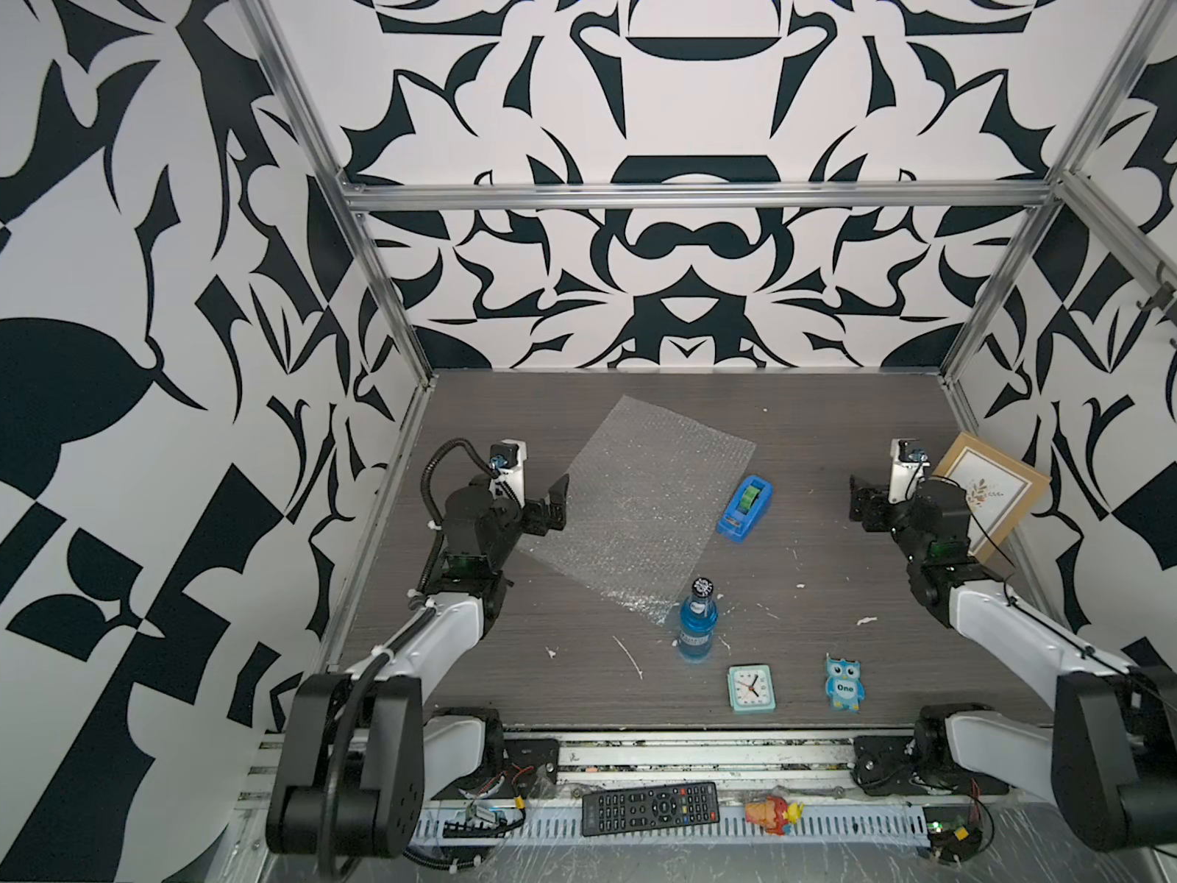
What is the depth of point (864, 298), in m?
1.142
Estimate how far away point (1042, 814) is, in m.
0.724
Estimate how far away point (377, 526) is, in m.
1.043
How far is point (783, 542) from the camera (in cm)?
97.8
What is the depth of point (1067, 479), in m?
0.928
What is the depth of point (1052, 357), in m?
0.960
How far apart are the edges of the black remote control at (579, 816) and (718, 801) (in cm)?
17.8
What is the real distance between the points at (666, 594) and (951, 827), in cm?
48.1
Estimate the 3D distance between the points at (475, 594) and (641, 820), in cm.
36.6
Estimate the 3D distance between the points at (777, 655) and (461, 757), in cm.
46.9
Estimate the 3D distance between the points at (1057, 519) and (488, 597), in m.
0.928
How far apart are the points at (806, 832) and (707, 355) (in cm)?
87.0
